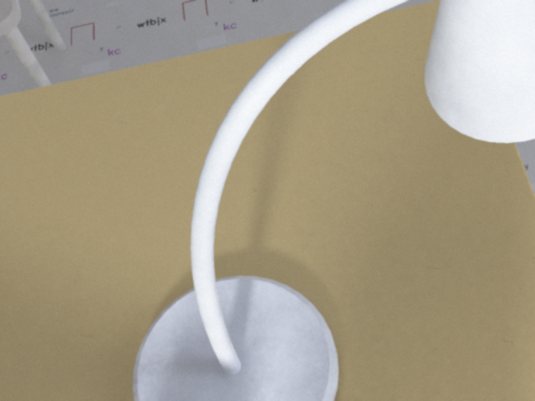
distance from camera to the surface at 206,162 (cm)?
about 40.9 cm
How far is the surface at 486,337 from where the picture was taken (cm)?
about 59.0 cm
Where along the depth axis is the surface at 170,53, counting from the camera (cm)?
about 204.4 cm
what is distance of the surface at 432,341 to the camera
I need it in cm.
about 59.5 cm
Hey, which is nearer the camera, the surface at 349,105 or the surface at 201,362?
the surface at 201,362
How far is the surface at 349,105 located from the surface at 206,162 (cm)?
about 33.4 cm
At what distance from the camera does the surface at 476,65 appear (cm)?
about 42.6 cm
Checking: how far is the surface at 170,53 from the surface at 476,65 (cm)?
about 168.1 cm
